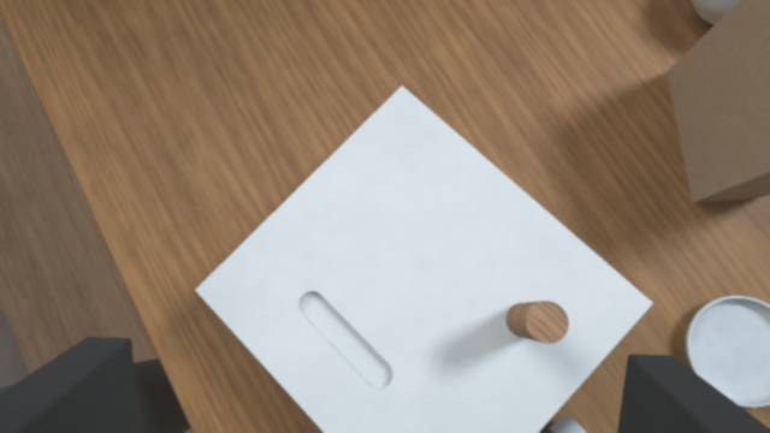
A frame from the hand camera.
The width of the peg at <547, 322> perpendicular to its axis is 21 mm.
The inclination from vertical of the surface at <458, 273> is 90 deg.
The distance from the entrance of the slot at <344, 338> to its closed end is 6 mm.
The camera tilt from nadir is 12 deg.
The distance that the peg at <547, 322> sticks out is 57 mm.
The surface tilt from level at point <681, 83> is 90 deg.
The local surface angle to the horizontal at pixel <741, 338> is 0 deg.
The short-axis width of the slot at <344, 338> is 17 mm.
